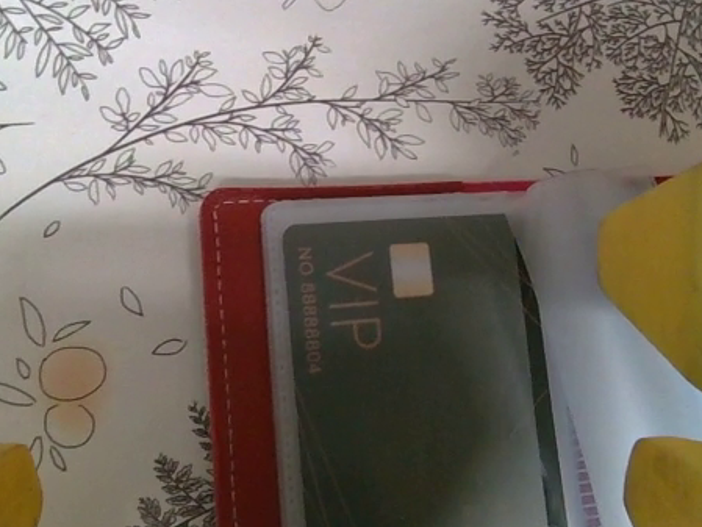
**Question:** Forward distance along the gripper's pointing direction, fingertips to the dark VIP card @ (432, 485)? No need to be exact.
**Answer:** Approx. 2 centimeters.

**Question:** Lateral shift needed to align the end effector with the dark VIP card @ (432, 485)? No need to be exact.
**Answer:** Around 2 centimeters right.

